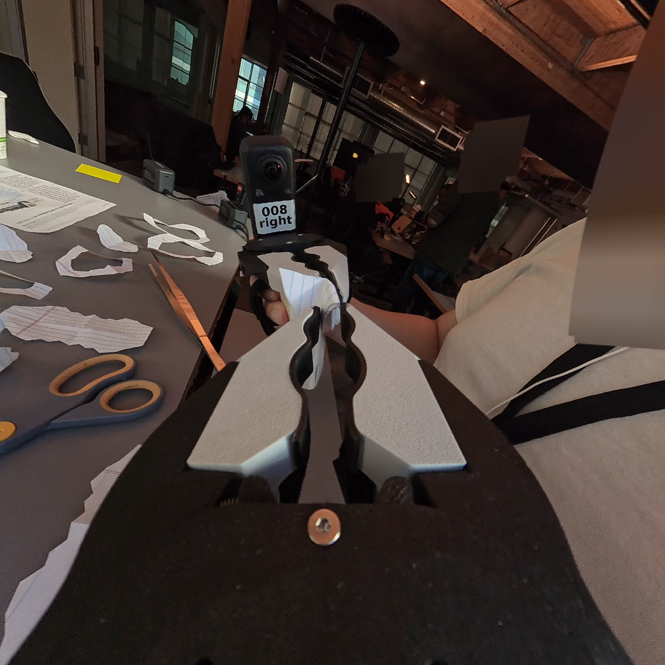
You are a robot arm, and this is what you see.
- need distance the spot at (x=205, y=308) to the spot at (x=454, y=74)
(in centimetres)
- 452.2 cm.
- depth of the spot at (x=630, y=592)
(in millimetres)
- 122 mm.
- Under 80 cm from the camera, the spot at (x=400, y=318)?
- Yes.
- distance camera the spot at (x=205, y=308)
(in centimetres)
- 42.0 cm.
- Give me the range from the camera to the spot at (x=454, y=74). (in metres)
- 3.331 m.
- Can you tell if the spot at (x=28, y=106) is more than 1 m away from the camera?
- Yes.
